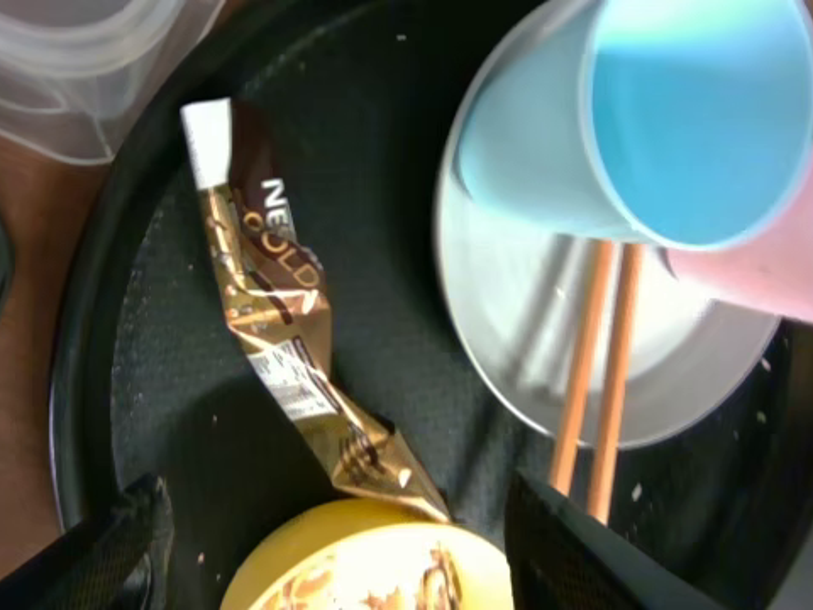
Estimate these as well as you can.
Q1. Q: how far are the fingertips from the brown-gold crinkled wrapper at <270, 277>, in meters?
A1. My estimate: 0.10 m.

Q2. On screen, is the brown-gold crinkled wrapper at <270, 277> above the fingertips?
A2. Yes.

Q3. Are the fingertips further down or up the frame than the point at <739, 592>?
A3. In the frame, the fingertips appear further up.

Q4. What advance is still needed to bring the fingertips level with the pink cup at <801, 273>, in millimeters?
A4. 105 mm forward.

